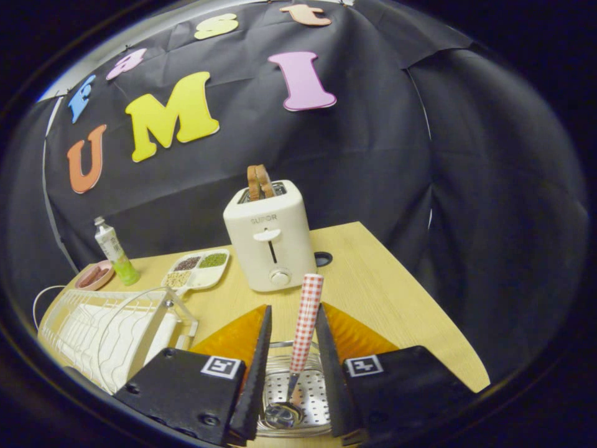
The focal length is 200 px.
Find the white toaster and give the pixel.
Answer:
(268, 236)

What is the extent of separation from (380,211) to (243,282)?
486 mm

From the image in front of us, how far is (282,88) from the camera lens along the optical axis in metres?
0.45

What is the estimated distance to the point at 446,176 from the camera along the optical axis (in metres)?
0.52

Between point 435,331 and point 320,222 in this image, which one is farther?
point 320,222

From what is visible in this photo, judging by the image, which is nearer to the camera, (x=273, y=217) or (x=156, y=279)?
(x=273, y=217)

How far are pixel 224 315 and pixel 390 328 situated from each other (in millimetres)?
242

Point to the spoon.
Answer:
(301, 336)

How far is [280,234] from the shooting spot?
253 millimetres

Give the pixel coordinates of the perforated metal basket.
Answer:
(309, 396)

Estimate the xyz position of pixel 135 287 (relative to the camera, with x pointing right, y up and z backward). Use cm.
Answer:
(-41.6, -18.1, -35.7)

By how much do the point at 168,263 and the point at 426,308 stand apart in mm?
604

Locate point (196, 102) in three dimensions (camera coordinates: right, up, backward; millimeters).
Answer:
(-300, 419, -426)

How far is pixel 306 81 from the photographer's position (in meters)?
0.44

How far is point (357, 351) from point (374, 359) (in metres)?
0.02

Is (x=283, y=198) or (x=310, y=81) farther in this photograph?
(x=310, y=81)

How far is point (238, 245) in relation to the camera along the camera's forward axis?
26.5cm

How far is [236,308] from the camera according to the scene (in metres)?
0.28

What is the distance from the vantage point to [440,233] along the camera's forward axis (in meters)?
0.60

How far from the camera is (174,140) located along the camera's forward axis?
1.518 ft
